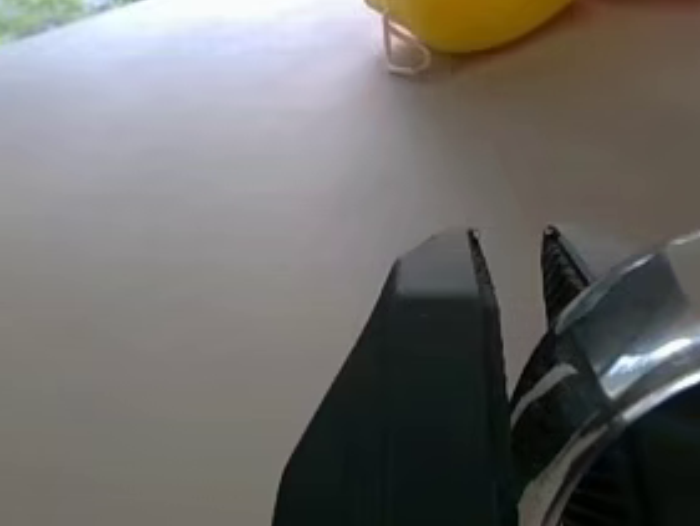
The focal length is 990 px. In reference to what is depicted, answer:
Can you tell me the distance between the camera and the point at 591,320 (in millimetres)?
78

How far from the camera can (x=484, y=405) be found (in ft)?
0.223

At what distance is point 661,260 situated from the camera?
3.16 inches

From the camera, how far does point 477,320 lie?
2.97 inches

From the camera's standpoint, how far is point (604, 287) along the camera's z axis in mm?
79

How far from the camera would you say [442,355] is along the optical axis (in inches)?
2.86

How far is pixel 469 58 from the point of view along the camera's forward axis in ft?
1.120

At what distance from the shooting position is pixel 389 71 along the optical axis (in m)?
0.343

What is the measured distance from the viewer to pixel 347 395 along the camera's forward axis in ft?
0.237
